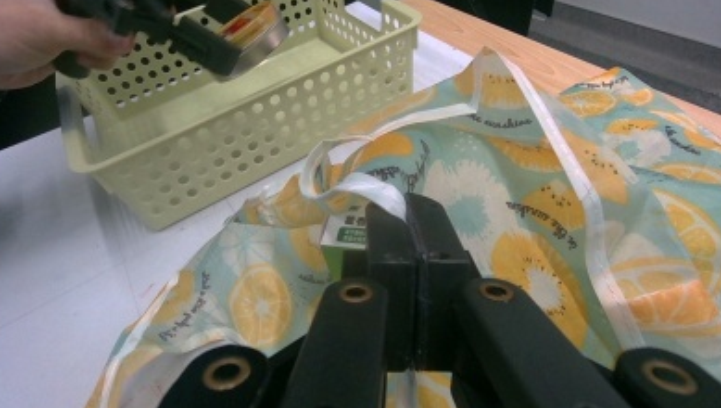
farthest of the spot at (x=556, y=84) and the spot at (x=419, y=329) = spot at (x=556, y=84)
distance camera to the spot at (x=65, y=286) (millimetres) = 314
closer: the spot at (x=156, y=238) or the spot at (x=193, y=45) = spot at (x=193, y=45)
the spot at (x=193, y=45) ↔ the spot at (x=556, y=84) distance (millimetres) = 350
